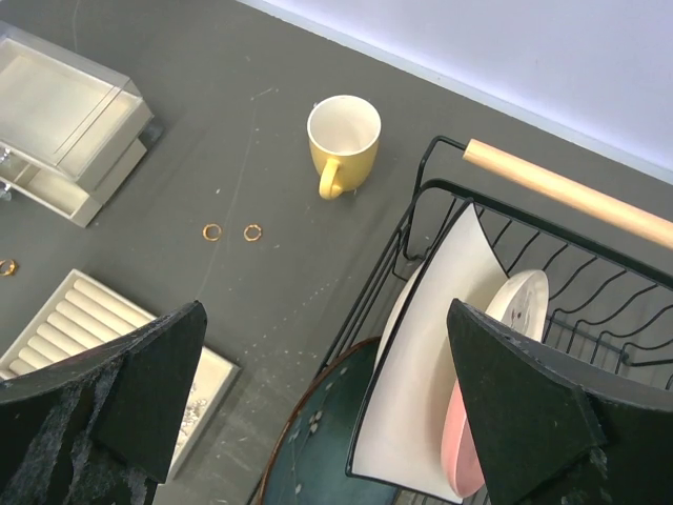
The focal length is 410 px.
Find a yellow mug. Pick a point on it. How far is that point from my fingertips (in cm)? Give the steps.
Where the fingertips would meet: pixel (326, 312), depth ≈ 14.9 cm
Yellow mug: pixel (344, 123), depth ≈ 48.8 cm
Ahead = object depth − fingertip depth = 48.8 − 14.9 = 33.9 cm
Right of the fingertips ≈ 1.3 cm
Down from the fingertips ≈ -17.7 cm
Total distance = √(ahead² + right² + down²) = √(33.9² + 1.3² + (-17.7)²) = 38.3 cm
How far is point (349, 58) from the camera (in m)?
0.62
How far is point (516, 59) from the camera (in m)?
0.54
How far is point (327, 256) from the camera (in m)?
0.51
